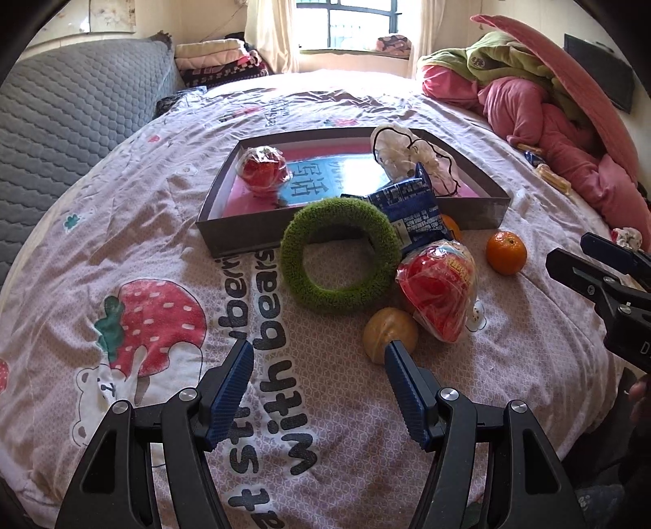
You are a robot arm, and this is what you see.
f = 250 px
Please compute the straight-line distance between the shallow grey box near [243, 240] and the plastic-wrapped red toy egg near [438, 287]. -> My estimate is 15.5 cm.
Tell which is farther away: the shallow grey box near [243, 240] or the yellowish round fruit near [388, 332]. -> It would be the shallow grey box.
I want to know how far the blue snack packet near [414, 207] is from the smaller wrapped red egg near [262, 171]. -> roughly 14.5 cm
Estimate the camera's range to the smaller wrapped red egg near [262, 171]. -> I'd estimate 22.1 cm.
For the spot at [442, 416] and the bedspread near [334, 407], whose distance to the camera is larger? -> The bedspread near [334, 407], I'd say.
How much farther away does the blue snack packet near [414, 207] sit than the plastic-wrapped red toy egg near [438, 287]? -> It's 3.6 cm farther away.
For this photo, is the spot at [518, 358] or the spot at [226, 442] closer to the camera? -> The spot at [226, 442], I think.
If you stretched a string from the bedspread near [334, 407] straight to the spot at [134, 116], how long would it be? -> Close to 125.4 cm.
